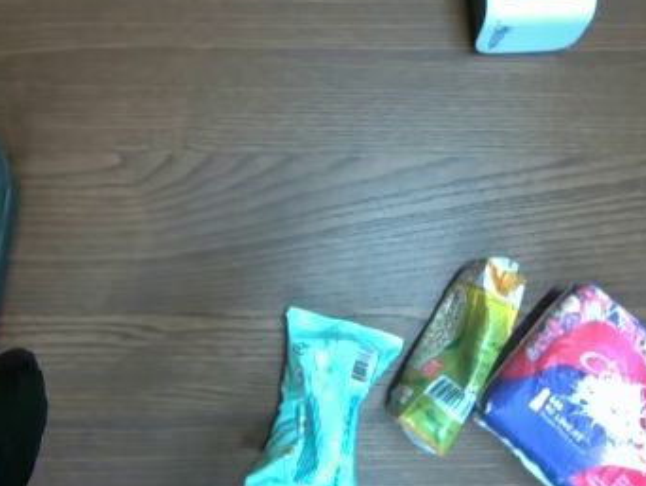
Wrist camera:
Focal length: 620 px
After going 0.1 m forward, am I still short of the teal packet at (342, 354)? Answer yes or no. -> Yes
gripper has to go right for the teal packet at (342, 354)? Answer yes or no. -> No
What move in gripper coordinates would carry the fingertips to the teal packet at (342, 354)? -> Left by 0.011 m, down by 0.235 m, forward by 0.259 m
